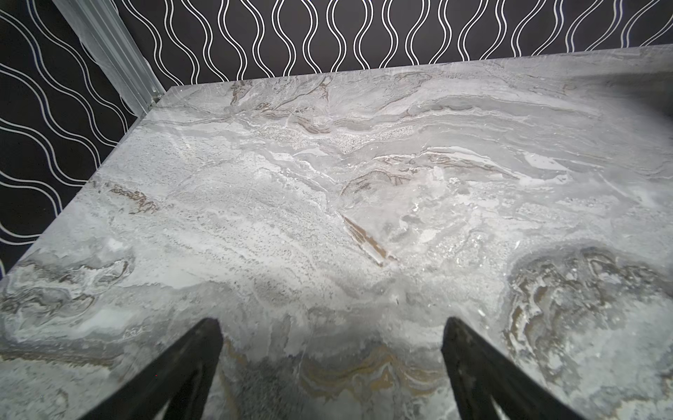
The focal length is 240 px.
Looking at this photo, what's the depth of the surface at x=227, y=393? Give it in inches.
5.1

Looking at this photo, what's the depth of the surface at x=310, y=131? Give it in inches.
10.9

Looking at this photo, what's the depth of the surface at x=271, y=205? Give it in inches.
8.3

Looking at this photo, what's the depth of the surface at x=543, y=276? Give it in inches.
6.1

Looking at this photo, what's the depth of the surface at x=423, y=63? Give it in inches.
15.2

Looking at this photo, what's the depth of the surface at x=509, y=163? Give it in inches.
8.7

